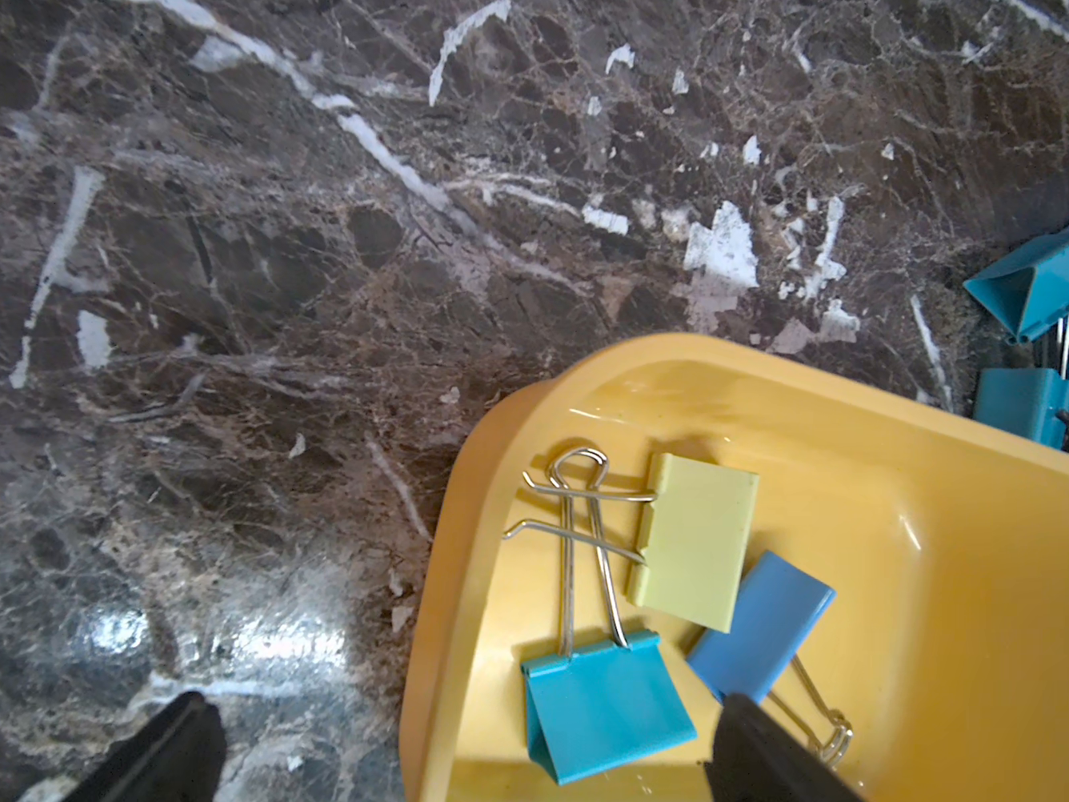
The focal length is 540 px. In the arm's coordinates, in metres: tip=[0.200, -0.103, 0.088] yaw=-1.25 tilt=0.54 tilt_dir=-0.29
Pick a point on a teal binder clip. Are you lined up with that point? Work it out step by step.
Teal binder clip: at (1031, 286)
Where the gripper would land: (450, 691)
Error right in the image ≈ 0.261 m
Error up in the image ≈ 0.094 m
Image right, in the arm's axes = (cos(yaw), sin(yaw)) = (cos(-1.25), sin(-1.25)) = (0.315, -0.949)
Image up, in the arm's axes = (-sin(yaw), cos(yaw)) = (0.949, 0.315)
Move = error right × image right + error up × image up = 0.261 × (0.315, -0.949) + 0.094 × (0.949, 0.315) = (0.171, -0.218) m
Target = tip + move = (0.200, -0.103) + (0.171, -0.218) = (0.371, -0.321) m
Distance to move = √(0.171² + (-0.218)²) = 0.277 m
Lined up (within 0.02 m)? 0.277 ≥ 0.02, so no
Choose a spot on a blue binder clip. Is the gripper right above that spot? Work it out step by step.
Blue binder clip: at (738, 659)
Where the gripper would land: (450, 691)
Error right in the image ≈ 0.118 m
Error up in the image ≈ -0.032 m (as if seen from straight overhead; perspective puts the point's pixel above the landing spot)
Image right, in the arm's axes = (cos(yaw), sin(yaw)) = (cos(-1.25), sin(-1.25)) = (0.315, -0.949)
Image up, in the arm's axes = (-sin(yaw), cos(yaw)) = (0.949, 0.315)
Move = error right × image right + error up × image up = 0.118 × (0.315, -0.949) + (-0.032) × (0.949, 0.315) = (0.007, -0.122) m
Target = tip + move = (0.200, -0.103) + (0.007, -0.122) = (0.207, -0.225) m
Distance to move = √(0.007² + (-0.122)²) = 0.122 m
Lined up (within 0.02 m)? 0.122 ≥ 0.02, so no
